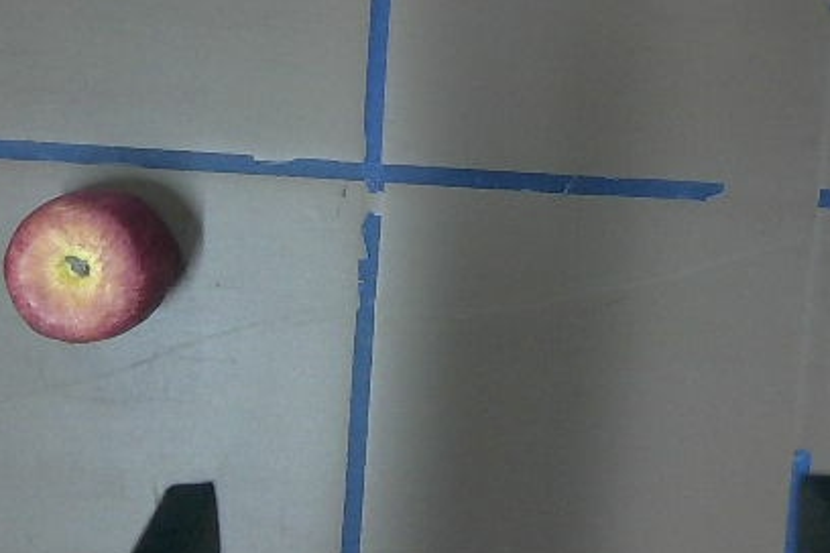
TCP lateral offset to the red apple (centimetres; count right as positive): -17.2
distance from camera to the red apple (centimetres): 43.9
